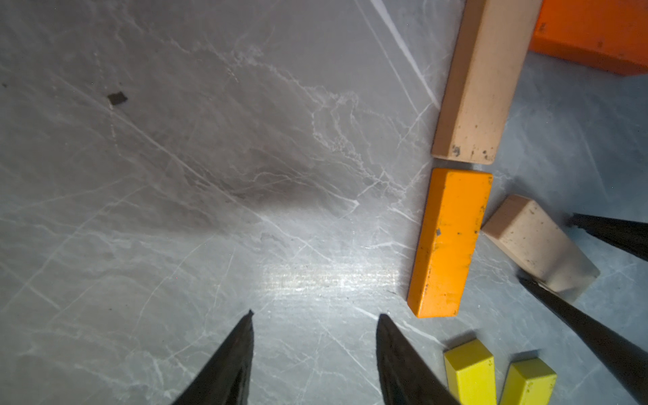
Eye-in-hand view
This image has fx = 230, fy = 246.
What distance separates pixel 142,108 from the camera?
10.3 cm

is pixel 244,277 closer than 20 cm to the camera
Answer yes or no.
Yes

Distance of pixel 308,219 from the lens?
12.9 cm

Give the depth of pixel 55,300 relative to the camera.
11.9 cm

Checking: how far is pixel 177,372 from my camera right now?
14.1 cm

What depth does the camera see pixel 286,189 at?
12.2 cm

What's the depth to pixel 72,17?
9.2 cm

